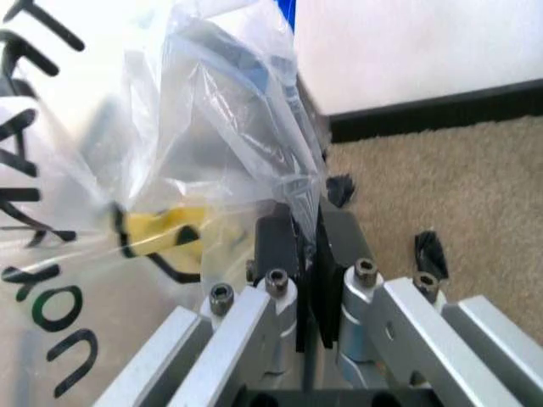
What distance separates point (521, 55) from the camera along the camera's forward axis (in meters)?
0.369

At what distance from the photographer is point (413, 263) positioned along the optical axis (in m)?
0.389

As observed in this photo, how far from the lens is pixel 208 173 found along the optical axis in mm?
129

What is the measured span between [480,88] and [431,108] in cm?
6.5

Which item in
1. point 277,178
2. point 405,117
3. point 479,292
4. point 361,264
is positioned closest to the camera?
point 361,264

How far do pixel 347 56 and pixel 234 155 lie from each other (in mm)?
360

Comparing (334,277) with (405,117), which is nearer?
(334,277)

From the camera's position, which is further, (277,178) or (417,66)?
(417,66)

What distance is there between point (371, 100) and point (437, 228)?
0.605ft

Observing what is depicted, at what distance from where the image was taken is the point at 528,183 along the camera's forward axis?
14.57 inches

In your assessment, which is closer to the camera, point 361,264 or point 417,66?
point 361,264

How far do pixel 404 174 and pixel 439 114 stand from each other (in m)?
0.089

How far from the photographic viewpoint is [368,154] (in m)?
0.497

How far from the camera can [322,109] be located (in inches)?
19.59

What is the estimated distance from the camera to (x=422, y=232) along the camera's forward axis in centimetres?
39.7

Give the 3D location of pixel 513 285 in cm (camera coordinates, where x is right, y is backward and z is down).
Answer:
(29.3, -32.7, 7.3)

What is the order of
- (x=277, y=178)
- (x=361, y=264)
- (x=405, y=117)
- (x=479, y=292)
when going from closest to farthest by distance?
(x=361, y=264) → (x=277, y=178) → (x=479, y=292) → (x=405, y=117)

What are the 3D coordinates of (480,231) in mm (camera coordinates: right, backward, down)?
(285, -368, 28)

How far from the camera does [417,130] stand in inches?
18.62

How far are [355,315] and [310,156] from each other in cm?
5.6

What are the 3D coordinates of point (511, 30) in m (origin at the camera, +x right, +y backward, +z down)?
(0.311, -0.352, -0.166)

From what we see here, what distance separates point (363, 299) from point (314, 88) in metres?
0.429

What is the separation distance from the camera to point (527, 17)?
1.118 feet
